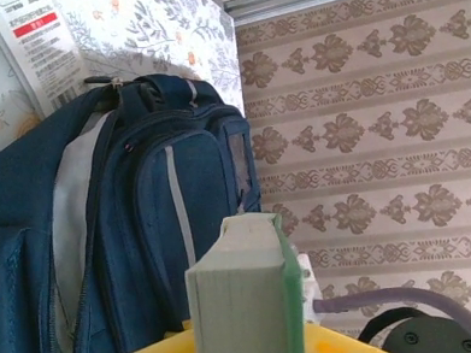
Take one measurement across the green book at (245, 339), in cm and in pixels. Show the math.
True span ~ 1.3 cm
Endpoints: (195, 341), (302, 337)
Span in pixels = sqrt((302 - 195)**2 + (341 - 337)**2) = 107 px
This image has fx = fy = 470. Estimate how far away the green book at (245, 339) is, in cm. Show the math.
Depth = focal length * true span / span in pixels = 470 * 1.3 / 107 = 5.7 cm
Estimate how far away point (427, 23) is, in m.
0.764
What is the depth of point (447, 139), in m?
0.751
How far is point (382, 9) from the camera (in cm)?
79.0
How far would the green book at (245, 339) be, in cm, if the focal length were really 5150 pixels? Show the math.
Depth = focal length * true span / span in pixels = 5150 * 1.3 / 107 = 62.6 cm
